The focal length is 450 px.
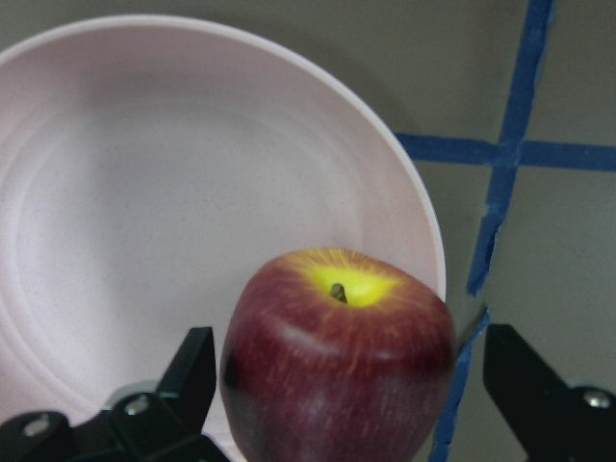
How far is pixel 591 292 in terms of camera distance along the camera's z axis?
194mm

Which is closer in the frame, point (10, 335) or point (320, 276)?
point (320, 276)

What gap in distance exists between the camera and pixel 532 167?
0.174 meters

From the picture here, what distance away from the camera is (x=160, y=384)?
111 mm

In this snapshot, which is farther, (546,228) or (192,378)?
(546,228)

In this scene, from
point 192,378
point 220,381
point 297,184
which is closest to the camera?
point 192,378

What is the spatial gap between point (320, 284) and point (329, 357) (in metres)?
0.029

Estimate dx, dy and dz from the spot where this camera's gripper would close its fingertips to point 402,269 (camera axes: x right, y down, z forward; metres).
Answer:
(0.021, -0.024, 0.009)

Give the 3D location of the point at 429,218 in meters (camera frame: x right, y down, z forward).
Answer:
(0.038, -0.003, 0.152)

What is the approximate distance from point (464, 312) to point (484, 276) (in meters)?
0.018

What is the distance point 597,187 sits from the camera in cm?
17.7

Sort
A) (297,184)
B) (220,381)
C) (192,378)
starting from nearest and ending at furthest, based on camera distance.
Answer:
(192,378) → (220,381) → (297,184)

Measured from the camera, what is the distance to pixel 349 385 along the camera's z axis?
0.119 meters

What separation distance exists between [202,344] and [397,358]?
0.056 m

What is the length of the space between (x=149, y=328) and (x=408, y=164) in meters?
0.129

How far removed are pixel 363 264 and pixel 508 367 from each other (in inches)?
2.24

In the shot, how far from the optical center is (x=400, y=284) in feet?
0.497

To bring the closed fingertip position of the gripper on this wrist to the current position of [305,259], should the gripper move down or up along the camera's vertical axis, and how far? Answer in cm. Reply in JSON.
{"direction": "up", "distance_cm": 2.8}

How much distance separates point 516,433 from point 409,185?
0.258 feet

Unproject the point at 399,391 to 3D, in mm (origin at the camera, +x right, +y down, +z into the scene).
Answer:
(23, 44, 122)

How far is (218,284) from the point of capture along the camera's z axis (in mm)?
187

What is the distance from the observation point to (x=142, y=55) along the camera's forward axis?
14.4 cm

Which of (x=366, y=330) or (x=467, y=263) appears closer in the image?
(x=366, y=330)

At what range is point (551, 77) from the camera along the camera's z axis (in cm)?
16.2

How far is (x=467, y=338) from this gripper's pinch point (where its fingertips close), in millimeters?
71

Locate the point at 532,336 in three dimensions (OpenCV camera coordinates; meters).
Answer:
(0.097, 0.048, 0.202)

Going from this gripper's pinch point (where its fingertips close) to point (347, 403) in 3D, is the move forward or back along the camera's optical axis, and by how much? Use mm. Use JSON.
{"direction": "back", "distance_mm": 40}
